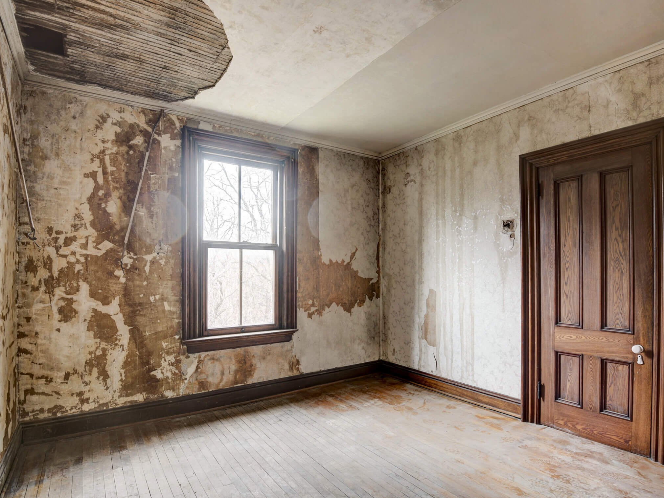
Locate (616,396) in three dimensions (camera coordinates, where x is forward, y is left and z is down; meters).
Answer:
(2.83, -2.11, 1.10)

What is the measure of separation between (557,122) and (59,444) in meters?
4.73

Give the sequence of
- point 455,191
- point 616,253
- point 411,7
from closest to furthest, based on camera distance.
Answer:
point 411,7
point 616,253
point 455,191

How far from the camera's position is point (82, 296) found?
297 centimetres

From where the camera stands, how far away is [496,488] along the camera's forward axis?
2283 mm

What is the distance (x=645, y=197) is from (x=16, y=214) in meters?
4.58

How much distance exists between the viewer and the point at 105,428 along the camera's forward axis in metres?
3.02

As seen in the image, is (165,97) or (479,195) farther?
(479,195)

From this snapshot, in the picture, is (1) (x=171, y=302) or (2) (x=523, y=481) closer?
(2) (x=523, y=481)

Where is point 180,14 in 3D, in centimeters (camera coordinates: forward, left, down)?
(217, 89, -138)

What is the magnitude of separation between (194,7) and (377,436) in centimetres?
323

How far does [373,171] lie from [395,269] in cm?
134

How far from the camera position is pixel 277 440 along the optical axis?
2930 millimetres

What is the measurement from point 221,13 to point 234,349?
2.87 meters

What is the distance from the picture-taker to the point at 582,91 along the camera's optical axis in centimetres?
305

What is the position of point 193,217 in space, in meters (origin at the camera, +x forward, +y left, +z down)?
(3.54, 1.33, -0.30)

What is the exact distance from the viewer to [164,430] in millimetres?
3061

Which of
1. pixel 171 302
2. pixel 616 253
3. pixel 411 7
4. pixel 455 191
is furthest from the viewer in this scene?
pixel 455 191

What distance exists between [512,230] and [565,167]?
671mm

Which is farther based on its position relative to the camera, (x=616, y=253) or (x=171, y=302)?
(x=171, y=302)

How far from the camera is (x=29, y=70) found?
8.85 feet

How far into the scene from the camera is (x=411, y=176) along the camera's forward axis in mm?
4580

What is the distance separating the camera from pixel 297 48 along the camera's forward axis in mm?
2509
